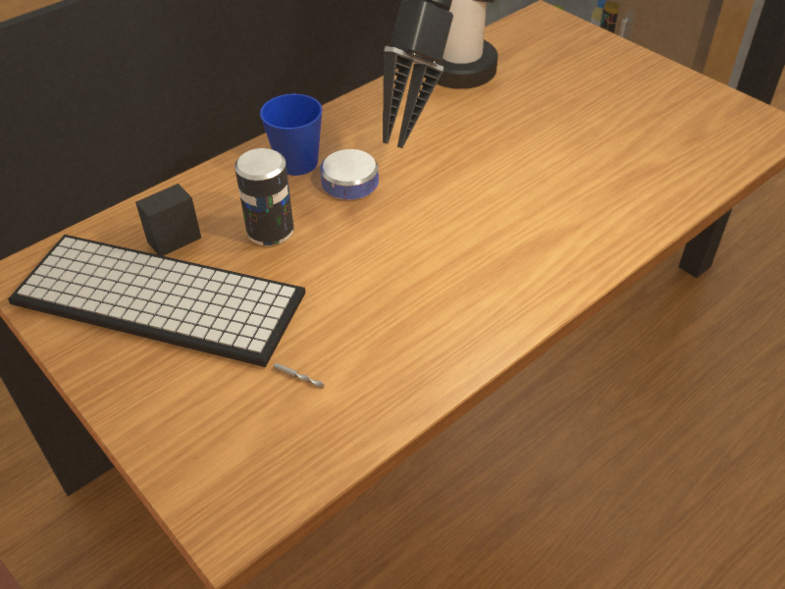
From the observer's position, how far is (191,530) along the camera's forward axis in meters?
0.854

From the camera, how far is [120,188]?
1.563 metres

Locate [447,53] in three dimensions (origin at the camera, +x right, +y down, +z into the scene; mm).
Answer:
(93, -406, 1407)

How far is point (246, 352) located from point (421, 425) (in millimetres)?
229

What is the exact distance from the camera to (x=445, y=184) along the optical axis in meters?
1.242

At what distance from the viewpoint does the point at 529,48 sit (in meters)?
1.511

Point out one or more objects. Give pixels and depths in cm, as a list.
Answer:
- cup (297,138): 120.2 cm

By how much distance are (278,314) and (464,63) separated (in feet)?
2.025

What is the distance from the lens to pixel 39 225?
1488 mm

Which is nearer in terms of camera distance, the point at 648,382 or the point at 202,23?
the point at 202,23

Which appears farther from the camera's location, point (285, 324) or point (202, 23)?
point (202, 23)

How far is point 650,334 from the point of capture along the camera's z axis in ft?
7.405

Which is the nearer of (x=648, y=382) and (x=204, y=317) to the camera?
(x=204, y=317)

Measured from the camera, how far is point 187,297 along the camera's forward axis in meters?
1.064

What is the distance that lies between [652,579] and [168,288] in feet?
4.122

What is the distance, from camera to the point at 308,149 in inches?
48.34

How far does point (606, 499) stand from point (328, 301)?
3.647 feet

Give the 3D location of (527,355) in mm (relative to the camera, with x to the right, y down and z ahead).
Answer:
(164, 75, 1018)
